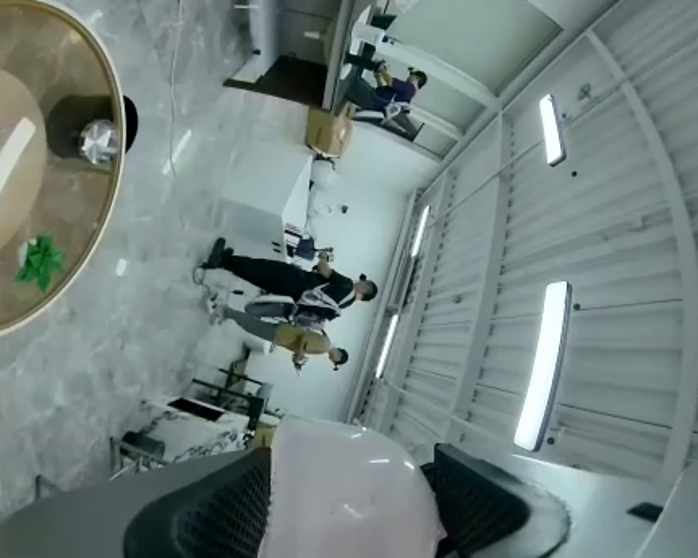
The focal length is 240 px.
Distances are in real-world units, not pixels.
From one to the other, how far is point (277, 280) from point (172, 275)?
1029mm

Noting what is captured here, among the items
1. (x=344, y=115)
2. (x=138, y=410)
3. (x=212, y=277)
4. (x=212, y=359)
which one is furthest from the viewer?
(x=344, y=115)

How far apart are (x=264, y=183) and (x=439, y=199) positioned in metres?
3.854

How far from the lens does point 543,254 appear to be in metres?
2.080

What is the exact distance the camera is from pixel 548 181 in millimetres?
2300

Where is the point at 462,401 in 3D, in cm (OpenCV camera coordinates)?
(119.9, 125.0, 219.3)

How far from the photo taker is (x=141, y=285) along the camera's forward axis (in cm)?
125.6

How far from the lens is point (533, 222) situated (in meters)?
2.365

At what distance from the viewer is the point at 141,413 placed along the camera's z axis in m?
1.334

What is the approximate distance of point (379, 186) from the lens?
6.156 m

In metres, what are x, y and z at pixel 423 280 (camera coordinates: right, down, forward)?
(1.357, 0.006, 4.398)

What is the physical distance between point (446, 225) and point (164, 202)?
14.868 feet

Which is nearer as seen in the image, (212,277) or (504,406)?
(504,406)

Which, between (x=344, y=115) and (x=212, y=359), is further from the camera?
(x=344, y=115)

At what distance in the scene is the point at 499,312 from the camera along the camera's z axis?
2.412 metres

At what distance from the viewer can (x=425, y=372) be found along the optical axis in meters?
3.372

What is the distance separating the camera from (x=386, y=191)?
20.057ft

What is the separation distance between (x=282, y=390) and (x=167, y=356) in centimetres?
336.3

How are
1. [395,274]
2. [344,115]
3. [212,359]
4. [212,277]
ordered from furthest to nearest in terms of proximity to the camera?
[395,274]
[344,115]
[212,359]
[212,277]

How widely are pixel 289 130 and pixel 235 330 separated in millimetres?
3067

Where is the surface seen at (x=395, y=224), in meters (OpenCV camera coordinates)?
(1.116, -1.343, 5.911)

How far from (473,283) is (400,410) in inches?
90.51

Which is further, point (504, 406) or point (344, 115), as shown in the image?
point (344, 115)
